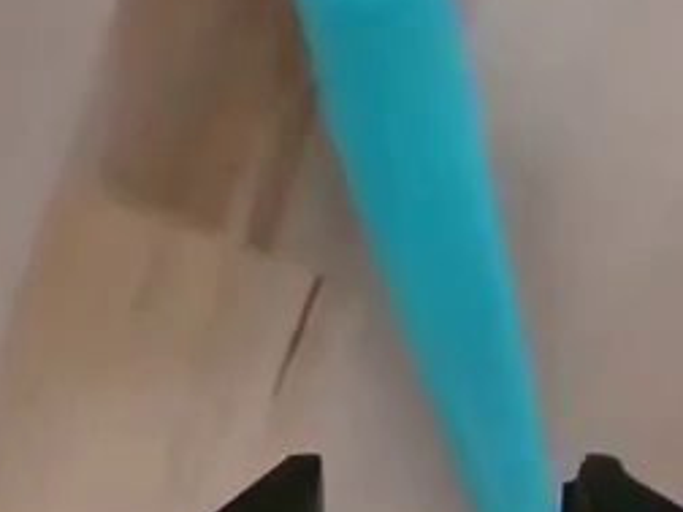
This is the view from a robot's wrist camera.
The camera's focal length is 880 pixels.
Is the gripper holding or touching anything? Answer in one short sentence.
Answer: It doesn't appear to be gripping anything, though a long blue object extends down between its two fingers.
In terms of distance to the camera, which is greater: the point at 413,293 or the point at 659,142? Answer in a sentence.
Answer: Of the point at 413,293 and the point at 659,142, the one with the larger depth is the point at 659,142.
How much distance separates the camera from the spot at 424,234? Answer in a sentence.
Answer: The spot at 424,234 has a depth from the camera of 12.4 centimeters.
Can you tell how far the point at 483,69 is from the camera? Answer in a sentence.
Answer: The point at 483,69 lies at roughly 14.2 centimeters from the camera.
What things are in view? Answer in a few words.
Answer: Long blue object, wooden surface, two black gripper fingertips
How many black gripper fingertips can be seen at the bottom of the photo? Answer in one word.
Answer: Two
